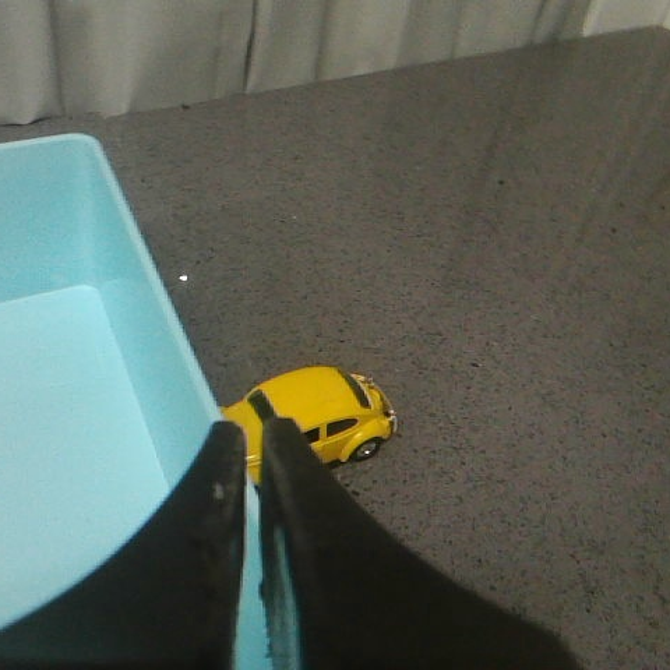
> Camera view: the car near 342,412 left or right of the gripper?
right
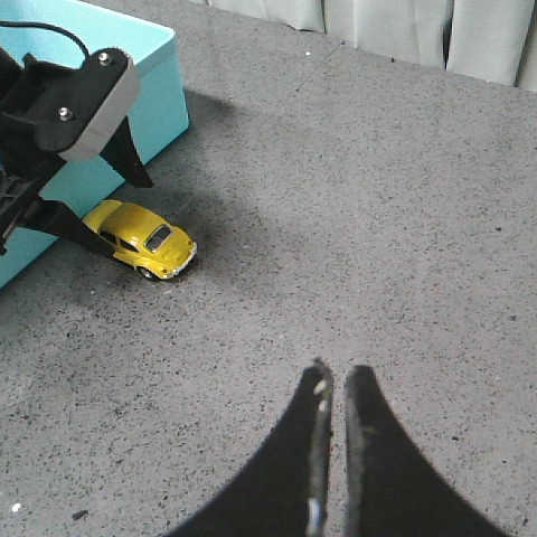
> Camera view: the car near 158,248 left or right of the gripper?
left
